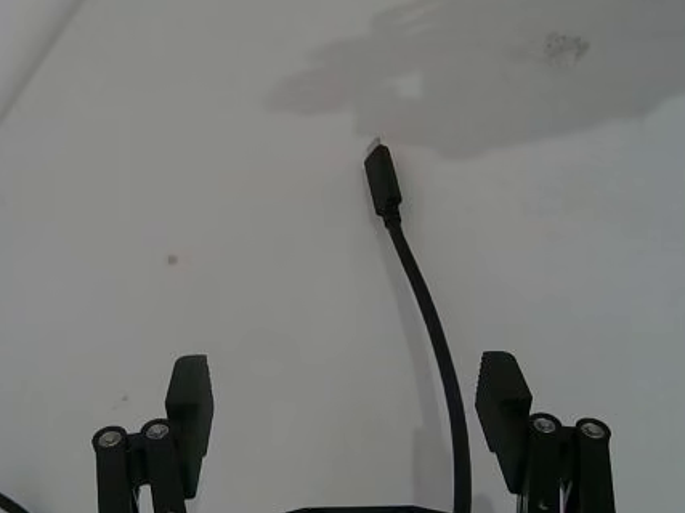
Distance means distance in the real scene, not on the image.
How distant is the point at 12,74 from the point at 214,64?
0.510 feet

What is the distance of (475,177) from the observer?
24.9 centimetres

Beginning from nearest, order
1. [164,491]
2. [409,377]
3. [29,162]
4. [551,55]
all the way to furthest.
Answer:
[164,491] < [409,377] < [551,55] < [29,162]

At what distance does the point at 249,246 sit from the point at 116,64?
0.519 ft

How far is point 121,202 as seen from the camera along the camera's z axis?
293mm

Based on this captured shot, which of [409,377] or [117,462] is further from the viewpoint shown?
[409,377]

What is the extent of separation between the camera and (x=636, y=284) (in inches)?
8.40

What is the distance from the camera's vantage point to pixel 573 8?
0.930 ft

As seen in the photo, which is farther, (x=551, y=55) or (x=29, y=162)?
(x=29, y=162)

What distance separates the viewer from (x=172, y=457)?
0.445 feet

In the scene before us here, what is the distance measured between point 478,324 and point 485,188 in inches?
2.26

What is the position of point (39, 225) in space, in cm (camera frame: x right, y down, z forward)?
(-14.8, -1.5, 30.5)

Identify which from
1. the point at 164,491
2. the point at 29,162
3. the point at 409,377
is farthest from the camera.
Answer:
the point at 29,162

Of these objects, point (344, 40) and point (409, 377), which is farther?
point (344, 40)

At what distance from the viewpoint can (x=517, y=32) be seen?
0.284 m

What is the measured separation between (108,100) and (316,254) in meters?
0.162

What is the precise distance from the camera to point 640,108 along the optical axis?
250 mm

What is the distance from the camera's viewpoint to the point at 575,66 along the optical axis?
267 mm

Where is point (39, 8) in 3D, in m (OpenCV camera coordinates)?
(-0.192, -0.157, 0.403)

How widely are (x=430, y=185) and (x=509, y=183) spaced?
30 millimetres

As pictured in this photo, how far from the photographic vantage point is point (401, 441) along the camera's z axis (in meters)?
0.203

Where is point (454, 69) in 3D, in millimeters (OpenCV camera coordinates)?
(48, -80, 280)
